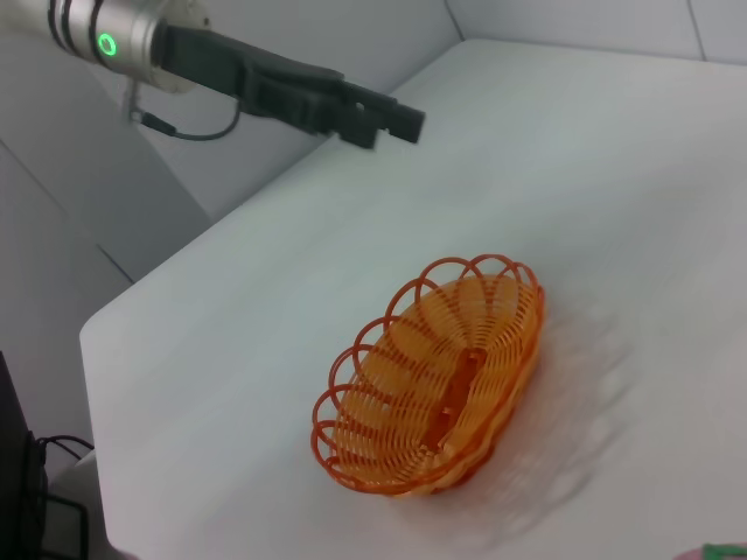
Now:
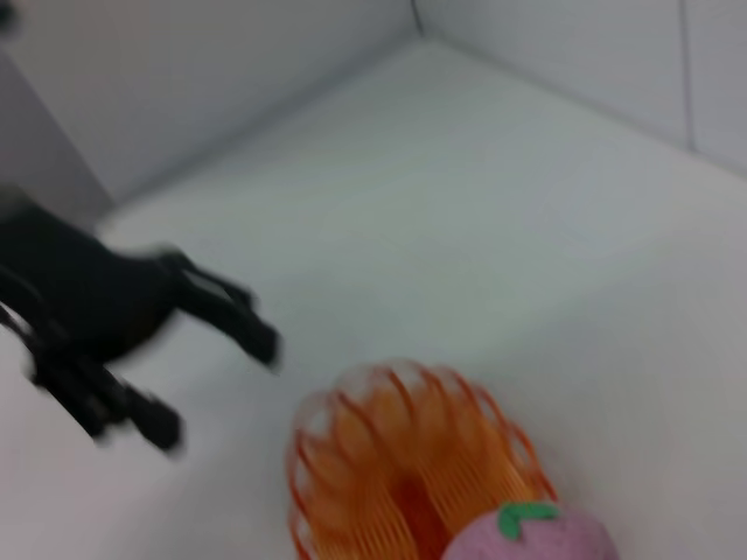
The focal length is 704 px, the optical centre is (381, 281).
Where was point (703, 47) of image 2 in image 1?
out of view
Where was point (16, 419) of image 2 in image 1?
[141, 390]
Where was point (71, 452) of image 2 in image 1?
[190, 402]
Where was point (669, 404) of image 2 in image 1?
[696, 251]
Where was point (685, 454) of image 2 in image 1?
[713, 284]
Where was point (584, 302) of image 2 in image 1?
[614, 193]
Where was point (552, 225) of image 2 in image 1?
[580, 142]
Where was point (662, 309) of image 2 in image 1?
[684, 182]
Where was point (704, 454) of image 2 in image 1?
[730, 280]
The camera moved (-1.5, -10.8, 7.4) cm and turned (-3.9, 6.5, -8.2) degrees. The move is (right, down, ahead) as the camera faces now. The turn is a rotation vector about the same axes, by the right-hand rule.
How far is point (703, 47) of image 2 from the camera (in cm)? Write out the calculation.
In image 1: out of view, so can't triangulate
Depth by eye: about 53.4 cm
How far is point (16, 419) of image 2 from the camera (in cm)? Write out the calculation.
In image 1: (141, 390)
Lens distortion: small
Corrected for the turn = (141, 390) rotated by (3.9, -6.5, 8.2) degrees = (40, 303)
Shift in y = 303 - 419 = -116 px
Pixels from centre = 303 - 281 = 22 px
Depth = (focal length * move down - pixels from centre * move ahead) / shift = (704 * (-10.8) - 22 * 7.4) / (-116) = (-7603.2 - 162.8) / (-116) = -7766 / (-116) = 66.9 cm
